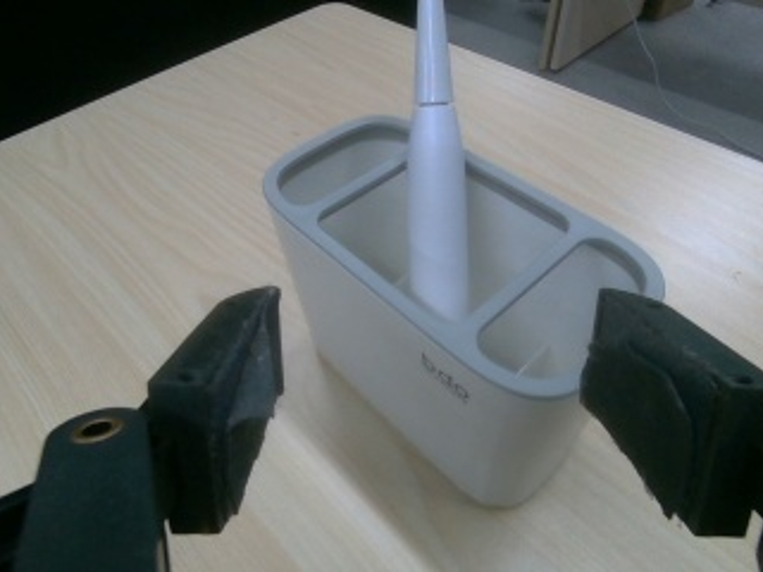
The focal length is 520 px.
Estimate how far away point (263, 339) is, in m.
0.087
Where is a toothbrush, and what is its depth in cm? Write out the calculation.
Pixel: (435, 160)
Opposite edges: (408, 160), (463, 158)
Size in the image = √((463 - 408)² + (160 - 158)²) = 55 px
Physical size ≈ 2.1 cm
Depth = focal length × physical size / size in the image = 520 × 2.1 / 55 = 19.9 cm
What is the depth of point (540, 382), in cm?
14.3
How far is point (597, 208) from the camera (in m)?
0.355
